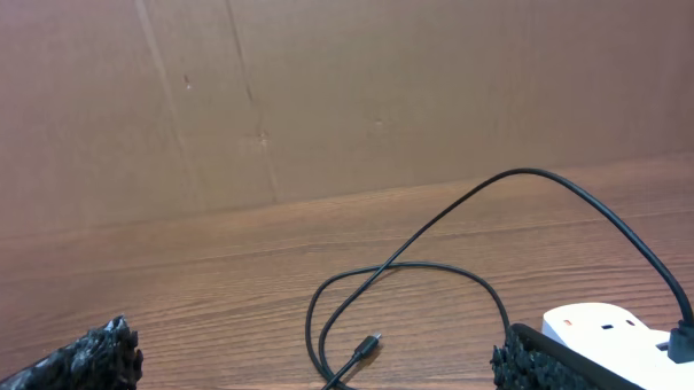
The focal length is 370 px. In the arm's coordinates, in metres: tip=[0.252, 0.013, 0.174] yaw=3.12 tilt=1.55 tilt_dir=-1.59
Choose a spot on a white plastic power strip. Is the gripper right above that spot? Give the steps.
White plastic power strip: pixel (595, 327)
Spot straight below the gripper: below the picture
Error right in the picture ≈ 0.176 m
Error up in the picture ≈ 0.139 m
Picture right, in the arm's axes = (cos(yaw), sin(yaw)) = (cos(3.12), sin(3.12)) = (-1.000, 0.022)
Picture up, in the arm's axes = (-sin(yaw), cos(yaw)) = (-0.022, -1.000)
Move = error right · picture right + error up · picture up = 0.176 · (-1.000, 0.022) + 0.139 · (-0.022, -1.000) = (-0.179, -0.135) m
Goal = tip + move = (0.252, 0.013) + (-0.179, -0.135) = (0.073, -0.122) m
Length of the move = √((-0.179)² + (-0.135)²) = 0.224 m
Lined up (within 0.02 m)? 0.224 ≥ 0.02, so no
